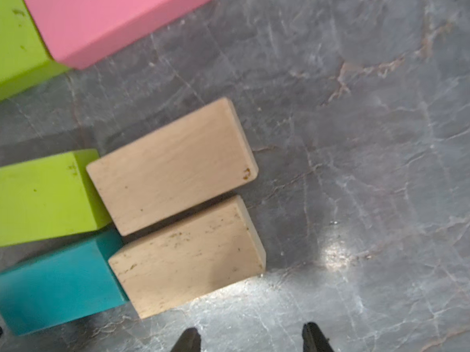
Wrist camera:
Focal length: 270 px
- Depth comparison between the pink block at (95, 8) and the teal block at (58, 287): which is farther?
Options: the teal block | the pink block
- the teal block
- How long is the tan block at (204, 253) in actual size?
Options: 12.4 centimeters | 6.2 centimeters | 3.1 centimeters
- 6.2 centimeters
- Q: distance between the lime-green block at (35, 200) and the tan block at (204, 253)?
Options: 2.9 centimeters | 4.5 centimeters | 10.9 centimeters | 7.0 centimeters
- 7.0 centimeters
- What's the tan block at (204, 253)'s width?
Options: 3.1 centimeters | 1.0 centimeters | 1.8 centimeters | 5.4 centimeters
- 3.1 centimeters
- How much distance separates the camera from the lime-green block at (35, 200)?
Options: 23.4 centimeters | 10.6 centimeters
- 10.6 centimeters
